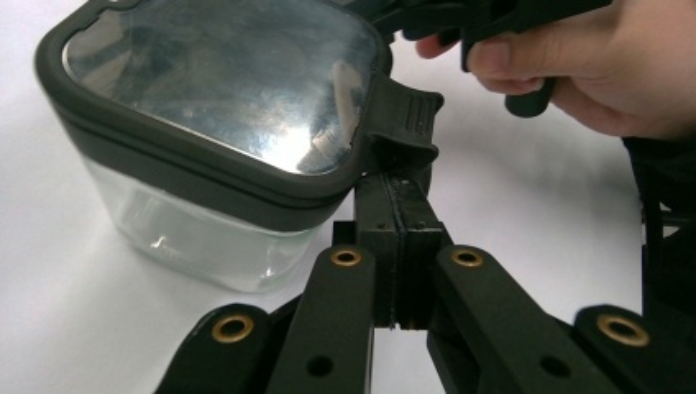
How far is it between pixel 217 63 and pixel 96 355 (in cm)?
10.5

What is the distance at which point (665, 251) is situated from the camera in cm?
26.7

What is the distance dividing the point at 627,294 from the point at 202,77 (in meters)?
0.26

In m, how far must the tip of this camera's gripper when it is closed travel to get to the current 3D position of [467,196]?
0.12

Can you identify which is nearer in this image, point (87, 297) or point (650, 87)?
point (87, 297)

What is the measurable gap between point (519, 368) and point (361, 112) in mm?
74

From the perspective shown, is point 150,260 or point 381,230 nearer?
point 381,230

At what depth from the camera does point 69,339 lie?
11.8cm

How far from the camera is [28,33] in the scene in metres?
0.17

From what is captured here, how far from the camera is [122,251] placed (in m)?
0.14

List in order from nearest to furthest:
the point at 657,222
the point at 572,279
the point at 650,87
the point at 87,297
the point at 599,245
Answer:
the point at 87,297 → the point at 650,87 → the point at 572,279 → the point at 599,245 → the point at 657,222

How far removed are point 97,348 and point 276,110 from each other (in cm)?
10.3

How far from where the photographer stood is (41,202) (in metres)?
0.14

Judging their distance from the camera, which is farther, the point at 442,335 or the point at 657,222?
the point at 657,222

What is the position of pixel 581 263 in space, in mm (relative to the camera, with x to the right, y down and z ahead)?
(144, 41, 218)

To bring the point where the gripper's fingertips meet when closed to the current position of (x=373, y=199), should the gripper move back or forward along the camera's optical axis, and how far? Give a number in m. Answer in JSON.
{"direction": "back", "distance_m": 0.021}

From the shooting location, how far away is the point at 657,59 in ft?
0.46

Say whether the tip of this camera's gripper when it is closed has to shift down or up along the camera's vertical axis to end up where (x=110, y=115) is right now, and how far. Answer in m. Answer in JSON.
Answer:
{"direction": "up", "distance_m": 0.019}

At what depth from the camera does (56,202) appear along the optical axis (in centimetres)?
13.7

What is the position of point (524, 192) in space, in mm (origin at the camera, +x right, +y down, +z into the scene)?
(115, -3, 233)

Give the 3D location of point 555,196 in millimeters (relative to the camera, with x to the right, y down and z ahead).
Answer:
(142, -1, 242)

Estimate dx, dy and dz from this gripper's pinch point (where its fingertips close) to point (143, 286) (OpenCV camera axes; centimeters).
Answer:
(-8.7, 3.2, 2.1)

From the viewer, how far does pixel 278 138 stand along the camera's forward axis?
86mm

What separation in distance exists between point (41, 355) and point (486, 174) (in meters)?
0.23

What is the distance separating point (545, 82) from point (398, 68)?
0.10 metres

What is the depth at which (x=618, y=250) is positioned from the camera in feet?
0.78

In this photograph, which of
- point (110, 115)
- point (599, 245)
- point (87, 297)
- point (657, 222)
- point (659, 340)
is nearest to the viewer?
point (659, 340)
